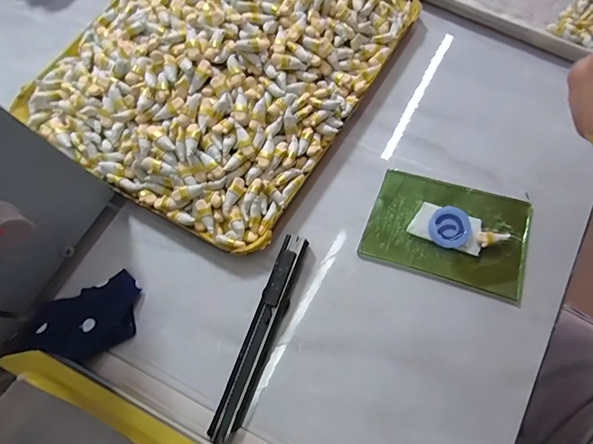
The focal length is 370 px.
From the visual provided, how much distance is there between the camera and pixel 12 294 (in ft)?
0.727

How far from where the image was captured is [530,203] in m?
0.235

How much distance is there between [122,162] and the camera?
0.255m

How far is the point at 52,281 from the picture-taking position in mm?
245

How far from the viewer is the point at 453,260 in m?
0.224

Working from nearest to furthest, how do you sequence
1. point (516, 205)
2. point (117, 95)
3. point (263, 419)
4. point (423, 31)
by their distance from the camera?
point (263, 419), point (516, 205), point (117, 95), point (423, 31)

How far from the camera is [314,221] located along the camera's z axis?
24.9 centimetres

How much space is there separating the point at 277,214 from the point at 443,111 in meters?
0.147

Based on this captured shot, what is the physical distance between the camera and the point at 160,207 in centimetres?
24.9

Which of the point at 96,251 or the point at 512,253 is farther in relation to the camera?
the point at 96,251

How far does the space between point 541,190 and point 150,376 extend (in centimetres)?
27.9

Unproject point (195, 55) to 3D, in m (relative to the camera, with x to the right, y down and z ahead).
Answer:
(-0.061, -0.104, 0.250)

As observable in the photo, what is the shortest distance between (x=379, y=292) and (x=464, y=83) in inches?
6.86

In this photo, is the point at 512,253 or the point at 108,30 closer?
the point at 512,253

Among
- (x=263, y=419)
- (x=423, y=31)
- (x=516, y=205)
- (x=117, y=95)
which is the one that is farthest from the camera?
(x=423, y=31)

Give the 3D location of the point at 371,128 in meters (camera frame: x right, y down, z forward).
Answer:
(0.056, -0.067, 0.269)

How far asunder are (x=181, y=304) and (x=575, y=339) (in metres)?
0.387

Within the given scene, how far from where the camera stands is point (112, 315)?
23.4 centimetres

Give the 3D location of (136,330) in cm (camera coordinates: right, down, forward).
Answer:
(-9.6, 6.7, 23.8)

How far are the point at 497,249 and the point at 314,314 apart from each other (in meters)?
0.125

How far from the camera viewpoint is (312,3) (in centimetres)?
27.2

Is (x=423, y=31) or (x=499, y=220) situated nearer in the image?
(x=499, y=220)

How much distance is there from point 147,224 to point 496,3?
31.7 cm
